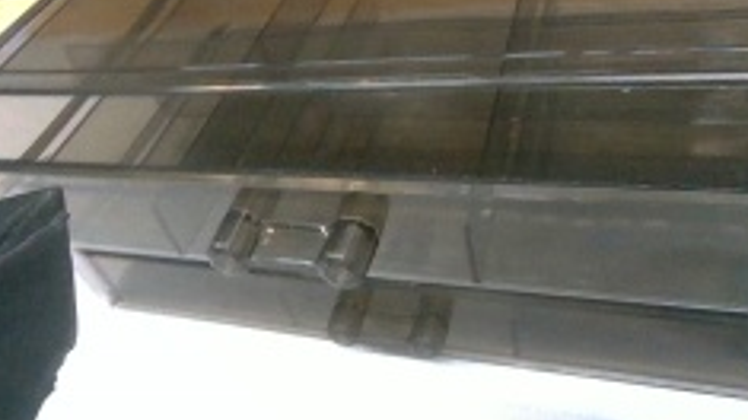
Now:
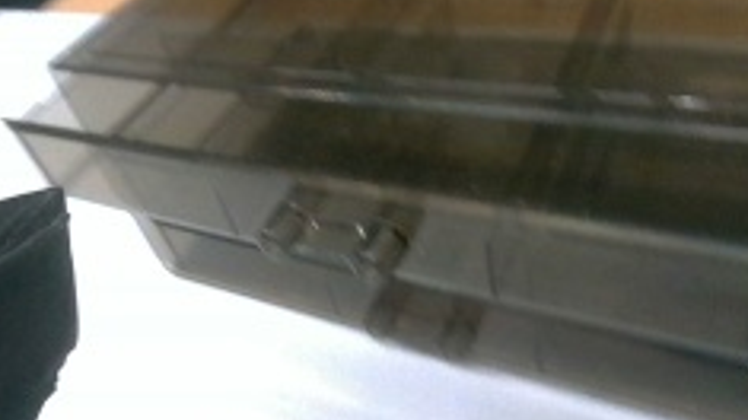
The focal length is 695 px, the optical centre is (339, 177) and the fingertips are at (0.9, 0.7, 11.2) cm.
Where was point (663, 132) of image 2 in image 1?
[625, 86]
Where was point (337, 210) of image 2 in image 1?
[294, 212]
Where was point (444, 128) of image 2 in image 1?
[387, 117]
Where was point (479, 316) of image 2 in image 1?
[448, 308]
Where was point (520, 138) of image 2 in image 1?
[476, 112]
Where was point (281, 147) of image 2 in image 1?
[219, 153]
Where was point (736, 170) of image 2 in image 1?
[704, 118]
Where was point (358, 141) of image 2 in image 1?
[298, 139]
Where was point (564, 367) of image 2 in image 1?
[542, 349]
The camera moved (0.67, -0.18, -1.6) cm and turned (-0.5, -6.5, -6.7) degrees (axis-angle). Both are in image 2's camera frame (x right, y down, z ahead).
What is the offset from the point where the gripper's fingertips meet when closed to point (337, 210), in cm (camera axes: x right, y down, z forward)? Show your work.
In image 1: (294, 212)
Lens distortion: small
With the camera's turn undone = (294, 212) rotated by (0.5, 6.5, 6.7) degrees = (369, 205)
Disparity in x = 369 − 337 = 32 px
Pixels from centre = 369 − 339 = 30 px
Depth = (focal length × move right − pixels from centre × move ahead) / disparity = (695 × 0.67 − 30 × (-1.6)) / 32 = (465.65 − (-48)) / 32 = 513.65 / 32 = 16.1 cm
Right of the camera = (x − centre x) × depth / focal length = (337 − 339) × 16.1 / 695 = 0.0 cm
Down from the camera = (y − centre y) × depth / focal length = (210 − 177) × 16.1 / 695 = 0.8 cm
Offset = (right, down, depth) − fingertips = (0.0, 0.8, 16.1) − (0.9, 0.7, 11.2) = (-0.9, 0.1, 4.9) cm
Between the fingers? no
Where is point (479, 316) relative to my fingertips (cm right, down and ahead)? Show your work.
In image 1: (448, 308)
Lens distortion: small
With the camera's turn undone = (448, 308) rotated by (0.5, 6.5, 6.7) degrees = (514, 321)
Disparity in x = 514 − 479 = 35 px
Pixels from centre = 514 − 339 = 175 px
Depth = (focal length × move right − pixels from centre × move ahead) / disparity = (695 × 0.67 − 175 × (-1.6)) / 35 = (465.65 − (-280)) / 35 = 745.65 / 35 = 21.3 cm
Right of the camera = (x − centre x) × depth / focal length = (479 − 339) × 21.3 / 695 = 4.3 cm
Down from the camera = (y − centre y) × depth / focal length = (316 − 177) × 21.3 / 695 = 4.3 cm
Offset = (right, down, depth) − fingertips = (4.3, 4.3, 21.3) − (0.9, 0.7, 11.2) = (3.4, 3.6, 10.1) cm
Between the fingers? no
